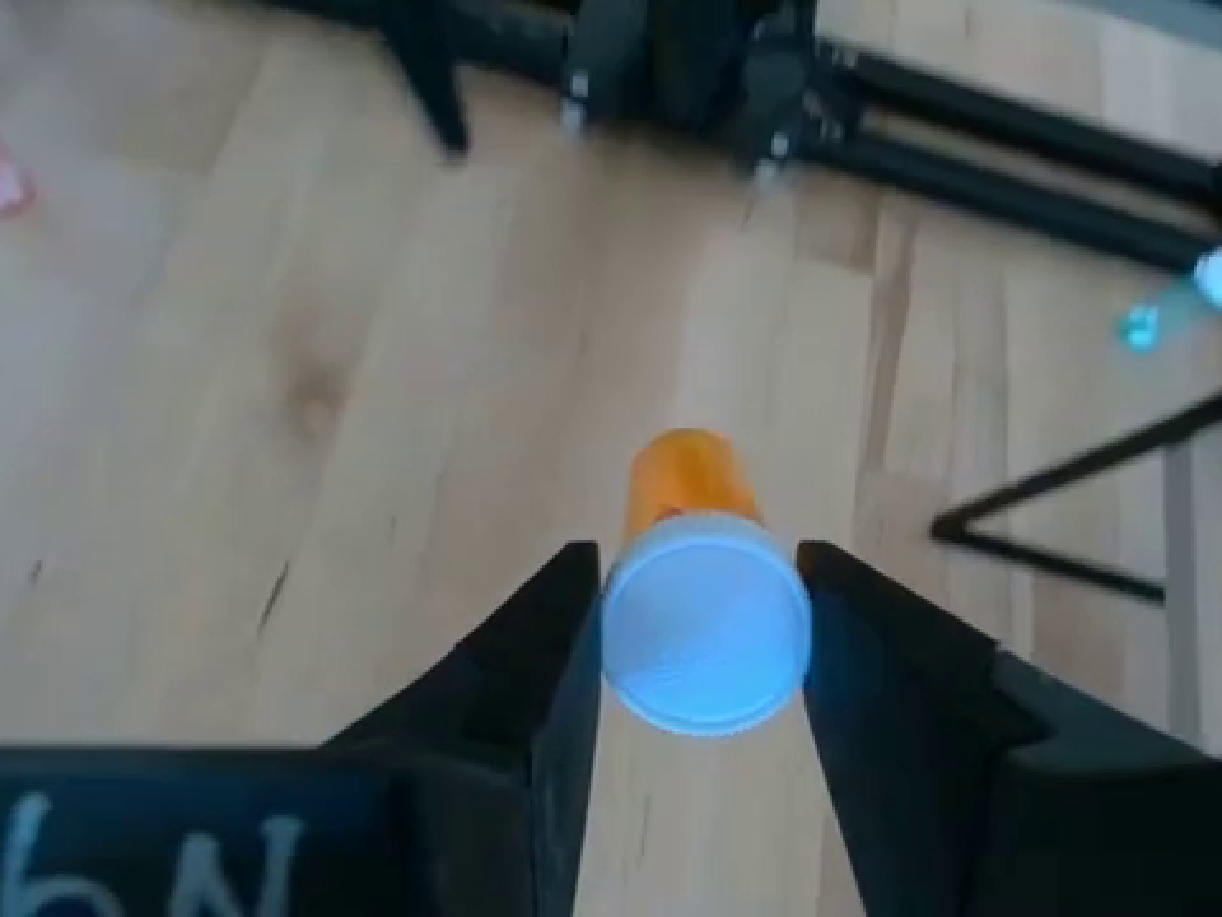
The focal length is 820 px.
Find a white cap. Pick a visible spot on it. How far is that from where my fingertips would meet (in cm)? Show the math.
Where the fingertips would meet: pixel (686, 589), depth ≈ 10.9 cm
White cap: pixel (703, 607), depth ≈ 9.2 cm
Ahead = object depth - fingertip depth = 9.2 - 10.9 = -1.7 cm
Right of the fingertips ≈ 0.0 cm
Down from the fingertips ≈ -0.1 cm
Total distance = √(ahead² + right² + down²) = √((-1.7)² + 0.0² + (-0.1)²) = 1.7 cm
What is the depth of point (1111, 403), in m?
0.43
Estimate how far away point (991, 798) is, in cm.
5.7
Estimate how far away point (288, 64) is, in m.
0.41
